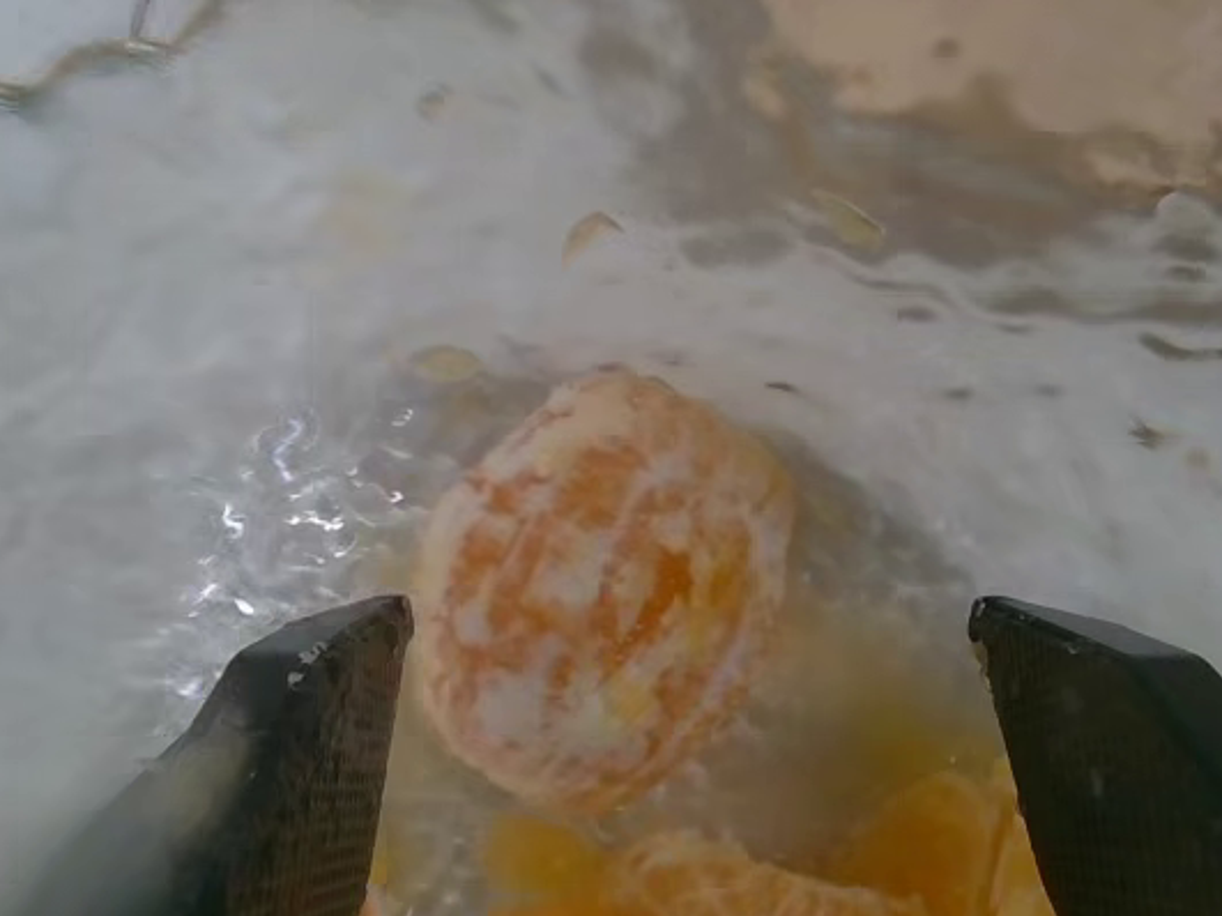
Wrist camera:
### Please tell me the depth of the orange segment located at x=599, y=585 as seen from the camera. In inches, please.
4.0

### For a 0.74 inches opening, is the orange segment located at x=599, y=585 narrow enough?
no

